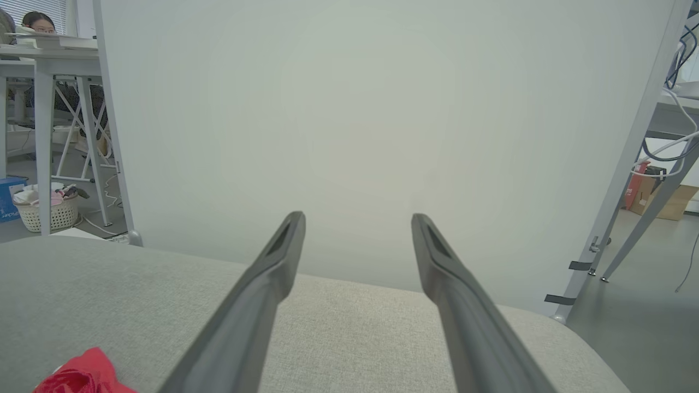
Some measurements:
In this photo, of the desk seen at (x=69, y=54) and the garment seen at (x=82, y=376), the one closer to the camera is the garment.
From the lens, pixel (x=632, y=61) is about 44 cm away.
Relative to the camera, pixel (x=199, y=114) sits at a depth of 64 cm.
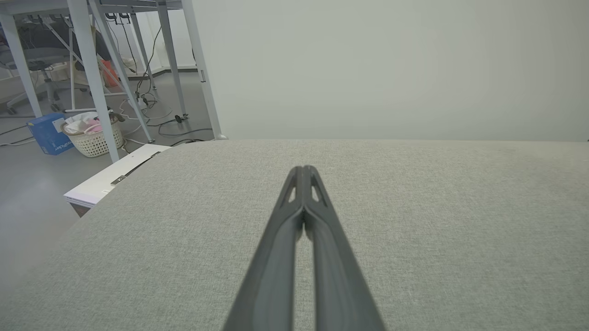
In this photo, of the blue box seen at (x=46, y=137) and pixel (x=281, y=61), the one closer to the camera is pixel (x=281, y=61).
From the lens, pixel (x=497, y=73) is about 55 cm away.
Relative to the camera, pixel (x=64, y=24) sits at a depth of 165 cm.
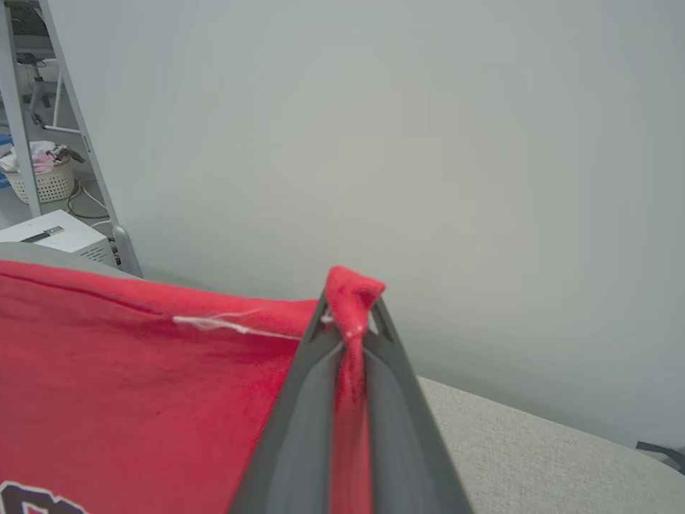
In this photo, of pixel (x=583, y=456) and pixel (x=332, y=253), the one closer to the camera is pixel (x=583, y=456).
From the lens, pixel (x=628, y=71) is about 32 cm away.
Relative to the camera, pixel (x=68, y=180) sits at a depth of 141 cm.
